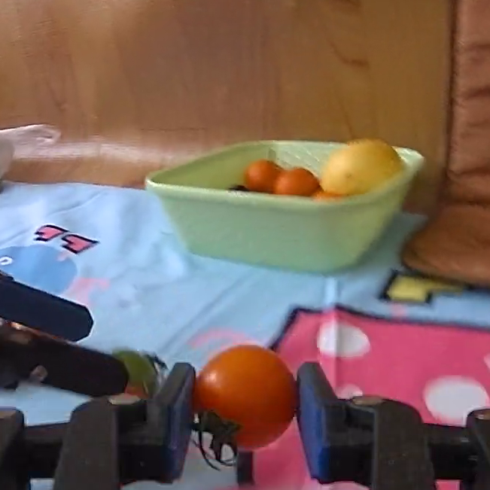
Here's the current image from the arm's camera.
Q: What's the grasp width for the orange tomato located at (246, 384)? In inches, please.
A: Around 1.0 in across.
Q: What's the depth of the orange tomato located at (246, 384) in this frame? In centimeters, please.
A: 13.1 cm or so.
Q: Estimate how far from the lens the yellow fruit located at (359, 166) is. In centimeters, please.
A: The camera is 39.8 cm from the yellow fruit located at (359, 166).
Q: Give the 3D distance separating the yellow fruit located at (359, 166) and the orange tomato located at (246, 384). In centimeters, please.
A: I get 29.3 cm.
